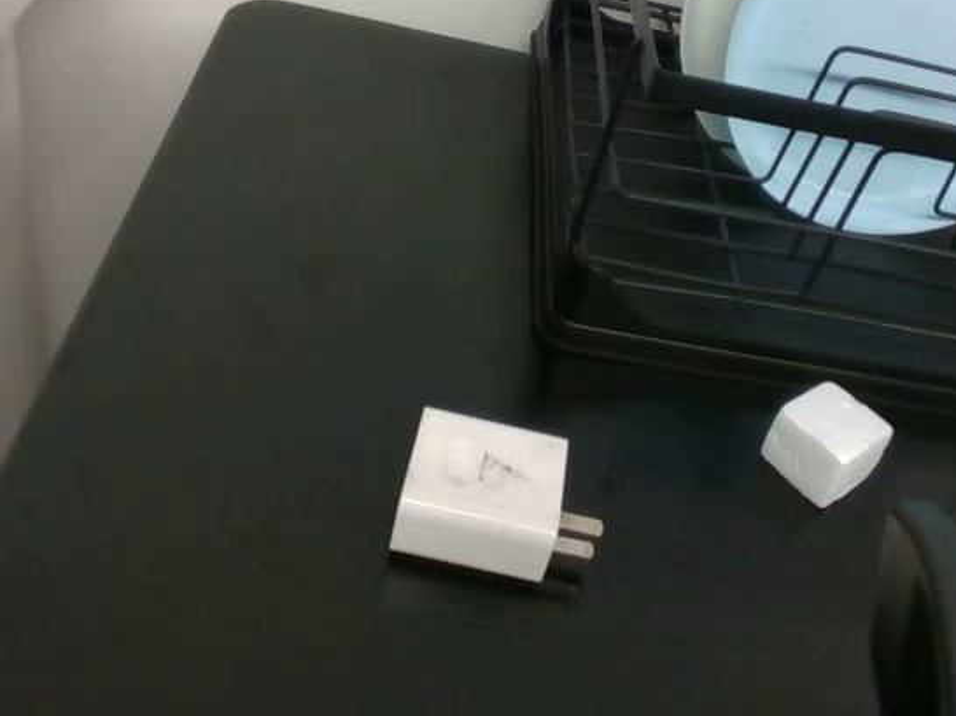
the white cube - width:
0.05 metres.
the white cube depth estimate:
0.42 metres.
